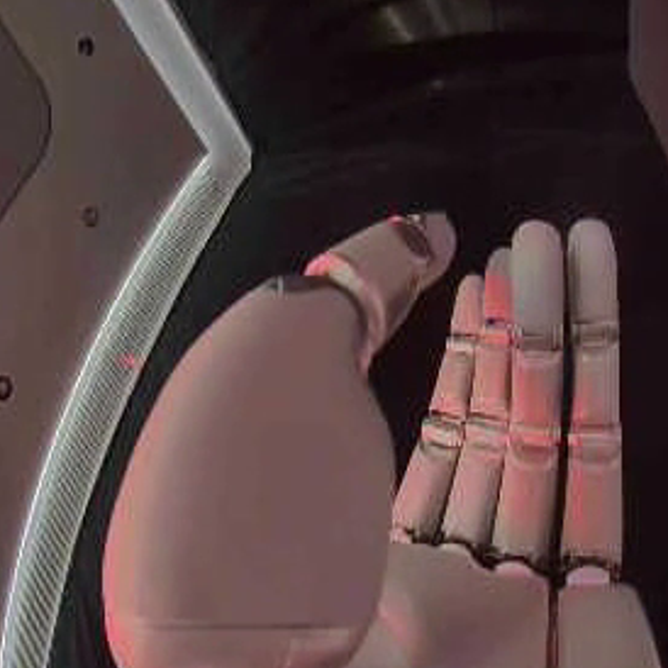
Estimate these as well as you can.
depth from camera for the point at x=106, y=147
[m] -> About 1.301 m from the camera.
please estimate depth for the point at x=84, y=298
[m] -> Somewhere near 1.307 m.
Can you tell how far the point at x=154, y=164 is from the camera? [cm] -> It's about 150.2 cm away.
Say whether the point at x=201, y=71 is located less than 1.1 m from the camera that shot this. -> No
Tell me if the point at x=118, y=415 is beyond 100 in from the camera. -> No
